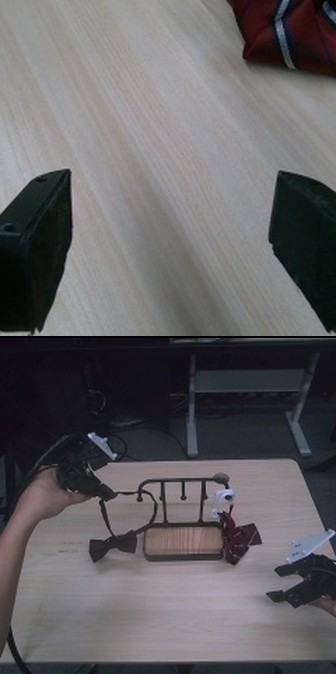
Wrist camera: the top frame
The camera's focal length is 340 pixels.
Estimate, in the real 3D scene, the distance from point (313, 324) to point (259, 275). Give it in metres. I get 0.030m.
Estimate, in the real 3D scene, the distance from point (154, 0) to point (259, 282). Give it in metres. I get 0.170m.
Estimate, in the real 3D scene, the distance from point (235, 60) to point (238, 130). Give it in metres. I get 0.043m.
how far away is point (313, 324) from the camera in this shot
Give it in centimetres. Its depth is about 15.6cm.
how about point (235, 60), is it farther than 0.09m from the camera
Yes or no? Yes.
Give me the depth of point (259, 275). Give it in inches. About 6.4in from the camera.
